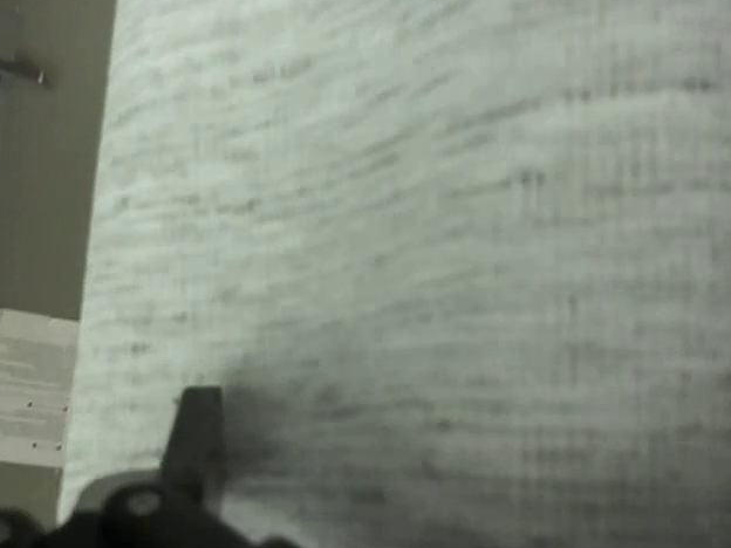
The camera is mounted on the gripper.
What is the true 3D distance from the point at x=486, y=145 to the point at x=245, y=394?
6.0 cm.
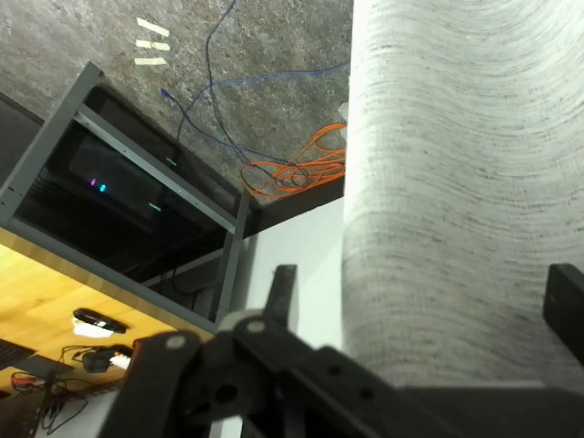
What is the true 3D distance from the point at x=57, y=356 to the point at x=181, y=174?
87.8 cm.
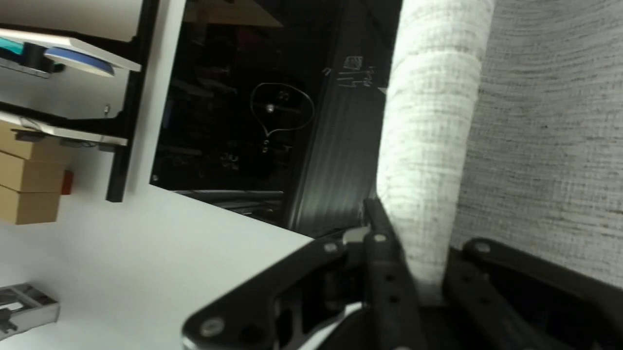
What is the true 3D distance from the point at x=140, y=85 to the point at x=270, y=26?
63.4 cm.
